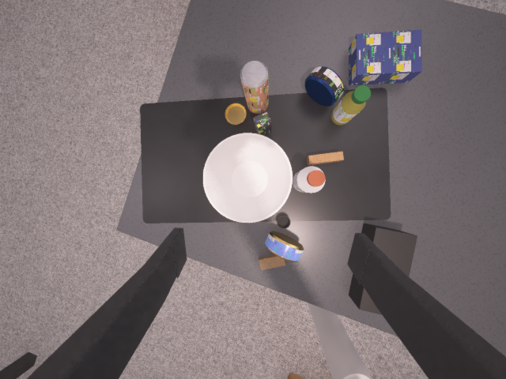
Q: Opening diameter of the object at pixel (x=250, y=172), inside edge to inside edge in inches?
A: 7.5 inches
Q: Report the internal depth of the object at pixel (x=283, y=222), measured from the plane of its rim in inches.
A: 0.6 inches
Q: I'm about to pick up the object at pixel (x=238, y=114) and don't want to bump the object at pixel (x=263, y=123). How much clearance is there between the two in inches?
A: 1.3 inches
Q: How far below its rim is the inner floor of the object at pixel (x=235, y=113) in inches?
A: 0.3 inches
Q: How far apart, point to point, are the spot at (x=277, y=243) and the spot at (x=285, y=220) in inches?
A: 3.4 inches
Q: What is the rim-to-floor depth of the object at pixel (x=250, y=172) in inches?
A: 2.4 inches
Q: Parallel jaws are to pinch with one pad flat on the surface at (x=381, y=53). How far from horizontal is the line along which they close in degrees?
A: 90°
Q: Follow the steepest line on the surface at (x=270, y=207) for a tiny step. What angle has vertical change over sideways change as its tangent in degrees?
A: 54°
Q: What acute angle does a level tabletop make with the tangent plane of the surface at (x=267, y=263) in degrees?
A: 1°
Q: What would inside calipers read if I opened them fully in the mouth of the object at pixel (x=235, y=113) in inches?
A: 2.0 inches
